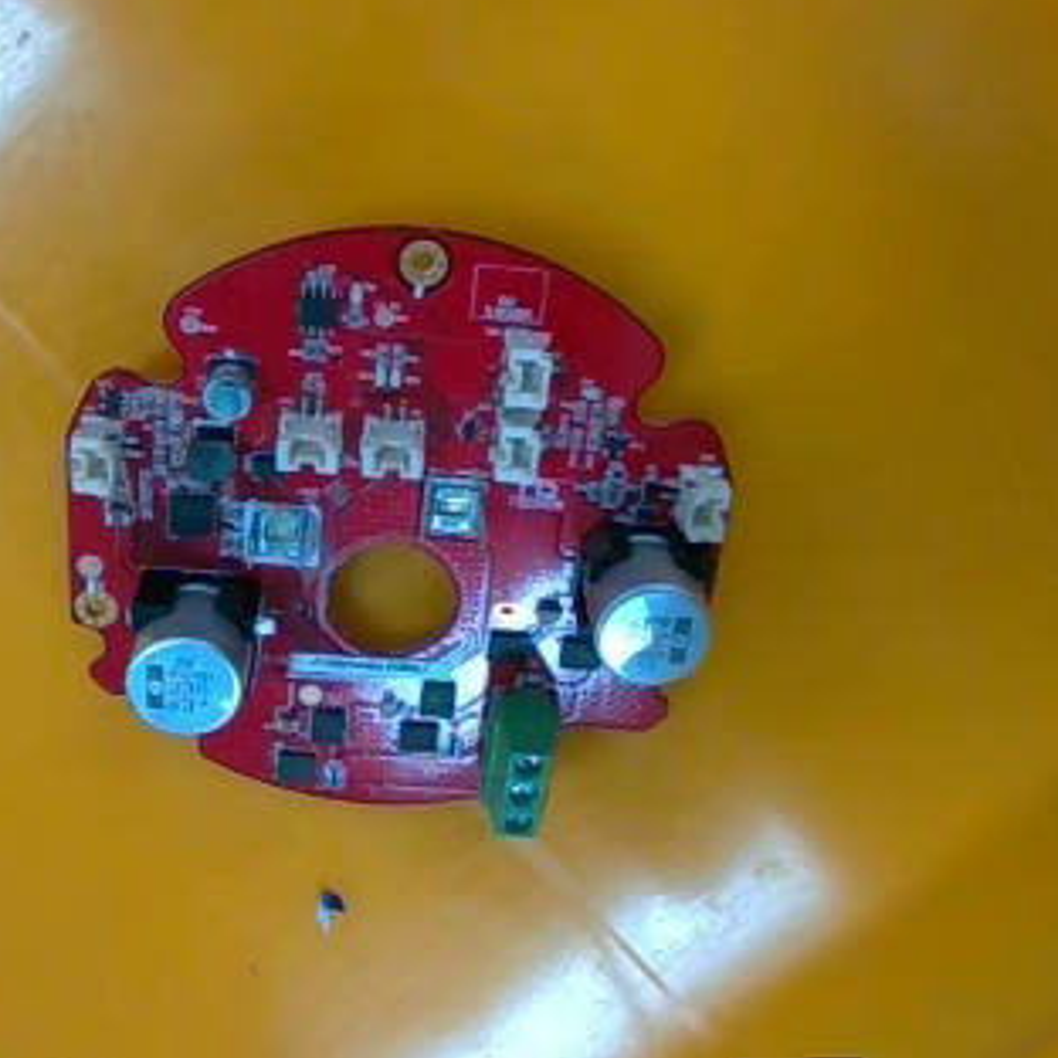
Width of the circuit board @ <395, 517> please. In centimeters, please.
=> about 8.7 centimeters
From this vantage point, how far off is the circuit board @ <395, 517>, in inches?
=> about 7.2 inches
